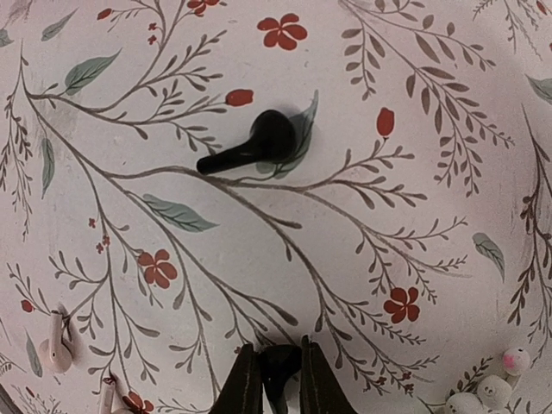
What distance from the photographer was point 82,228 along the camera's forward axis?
0.334 ft

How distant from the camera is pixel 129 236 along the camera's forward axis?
0.327 feet

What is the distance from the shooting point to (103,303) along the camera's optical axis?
102mm

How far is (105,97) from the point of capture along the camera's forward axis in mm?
99

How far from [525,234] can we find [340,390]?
0.298ft

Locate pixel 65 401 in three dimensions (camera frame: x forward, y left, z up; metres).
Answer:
(0.109, 0.118, -0.110)

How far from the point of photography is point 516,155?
3.35 inches

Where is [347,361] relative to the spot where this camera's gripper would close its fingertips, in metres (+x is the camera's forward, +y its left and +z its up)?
(0.001, -0.024, -0.004)

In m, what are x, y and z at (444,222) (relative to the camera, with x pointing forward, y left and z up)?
(0.089, -0.057, -0.006)

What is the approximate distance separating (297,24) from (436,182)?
0.07 metres

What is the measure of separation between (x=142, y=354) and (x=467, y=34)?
182 millimetres

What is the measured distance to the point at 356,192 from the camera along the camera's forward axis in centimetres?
9.2

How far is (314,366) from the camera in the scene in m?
0.08

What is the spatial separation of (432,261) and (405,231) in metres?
0.01

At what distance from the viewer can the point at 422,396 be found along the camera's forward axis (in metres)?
0.09

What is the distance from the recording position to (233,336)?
0.10 metres

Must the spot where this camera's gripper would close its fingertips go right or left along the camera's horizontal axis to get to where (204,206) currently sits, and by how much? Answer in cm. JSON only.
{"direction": "left", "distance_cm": 2.6}

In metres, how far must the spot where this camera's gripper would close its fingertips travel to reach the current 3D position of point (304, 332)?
0.01

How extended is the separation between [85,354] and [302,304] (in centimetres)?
10.4

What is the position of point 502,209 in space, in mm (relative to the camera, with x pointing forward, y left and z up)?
(87, -83, -2)

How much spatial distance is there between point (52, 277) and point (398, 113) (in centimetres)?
15.8

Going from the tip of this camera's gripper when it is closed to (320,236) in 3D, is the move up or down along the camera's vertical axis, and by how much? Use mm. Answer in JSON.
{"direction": "up", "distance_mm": 42}
